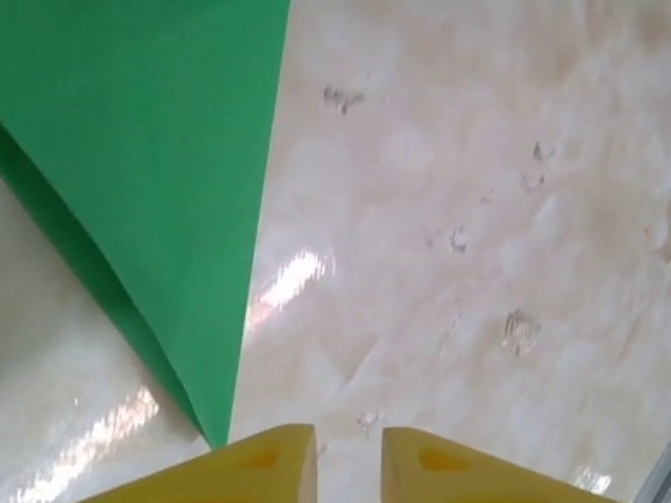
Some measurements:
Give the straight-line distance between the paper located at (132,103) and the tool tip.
approx. 8.0 centimeters
